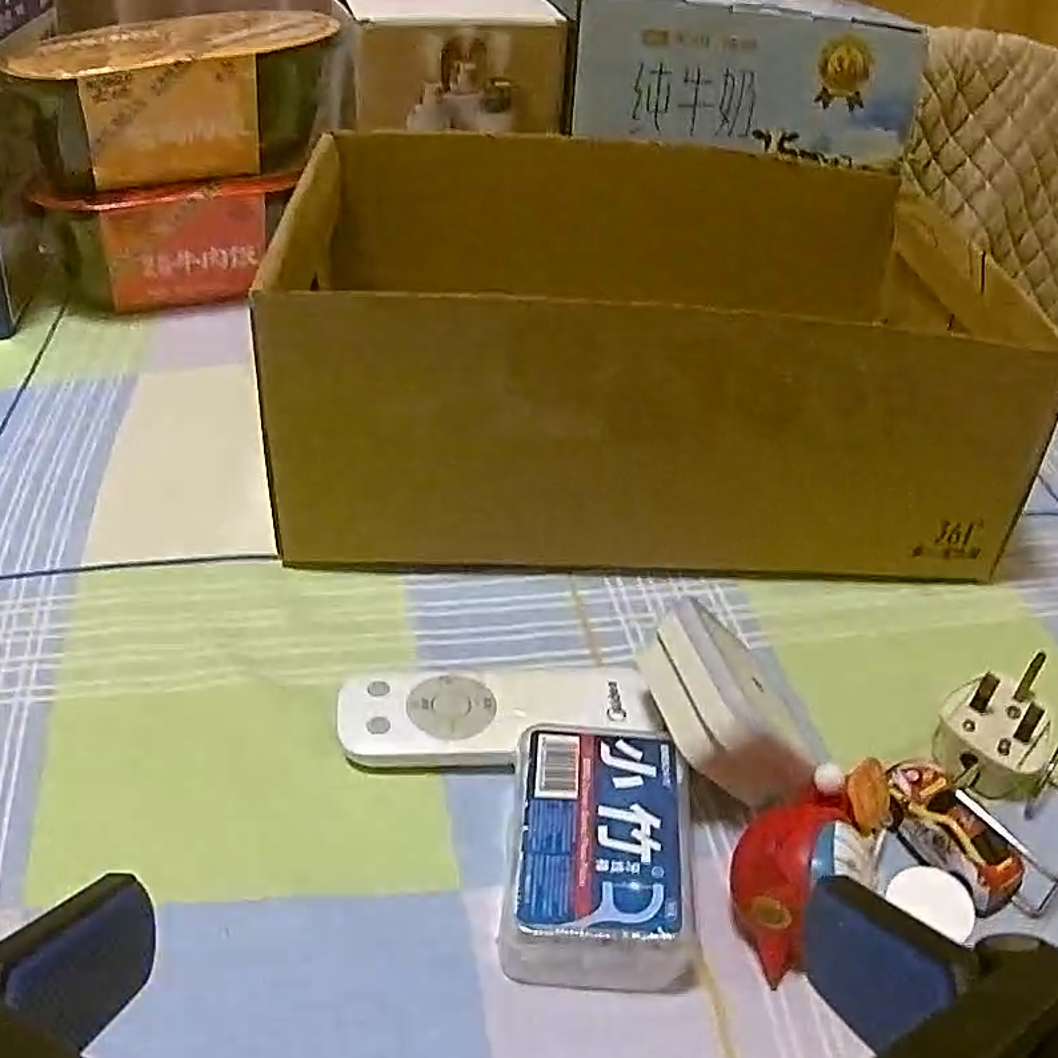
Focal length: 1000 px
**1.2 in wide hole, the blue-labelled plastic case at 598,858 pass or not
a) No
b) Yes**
a

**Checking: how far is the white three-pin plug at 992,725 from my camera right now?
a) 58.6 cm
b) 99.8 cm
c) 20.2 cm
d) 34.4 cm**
d

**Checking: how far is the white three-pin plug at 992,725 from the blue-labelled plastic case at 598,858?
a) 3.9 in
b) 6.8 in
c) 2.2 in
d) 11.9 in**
b

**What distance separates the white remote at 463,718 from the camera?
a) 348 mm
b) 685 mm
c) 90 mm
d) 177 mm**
a

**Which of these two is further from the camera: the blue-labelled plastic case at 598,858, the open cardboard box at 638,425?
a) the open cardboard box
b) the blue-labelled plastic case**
a

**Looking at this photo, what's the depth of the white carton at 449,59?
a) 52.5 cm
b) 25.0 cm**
a

